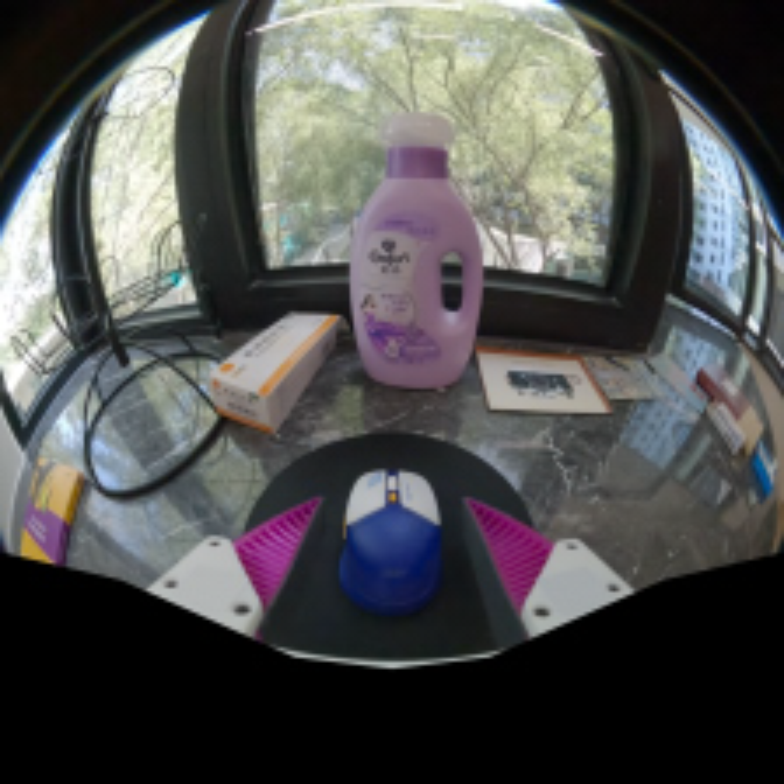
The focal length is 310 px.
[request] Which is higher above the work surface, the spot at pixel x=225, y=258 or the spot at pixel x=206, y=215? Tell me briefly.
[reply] The one that's higher is the spot at pixel x=206, y=215.
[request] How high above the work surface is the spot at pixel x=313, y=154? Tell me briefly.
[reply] Measured up from the work surface, the spot at pixel x=313, y=154 is at 258 millimetres.
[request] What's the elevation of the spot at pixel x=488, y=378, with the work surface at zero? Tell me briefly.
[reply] Measured up from the work surface, the spot at pixel x=488, y=378 is at 0 millimetres.
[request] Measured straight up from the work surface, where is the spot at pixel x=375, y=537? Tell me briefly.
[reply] Relative to the work surface, the height of the spot at pixel x=375, y=537 is 48 millimetres.
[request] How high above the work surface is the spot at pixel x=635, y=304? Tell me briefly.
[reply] Measured up from the work surface, the spot at pixel x=635, y=304 is at 90 millimetres.
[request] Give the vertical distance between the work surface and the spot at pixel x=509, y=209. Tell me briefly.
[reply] The spot at pixel x=509, y=209 is 179 millimetres above the work surface.
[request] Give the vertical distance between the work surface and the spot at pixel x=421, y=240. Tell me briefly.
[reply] The spot at pixel x=421, y=240 is 157 millimetres above the work surface.
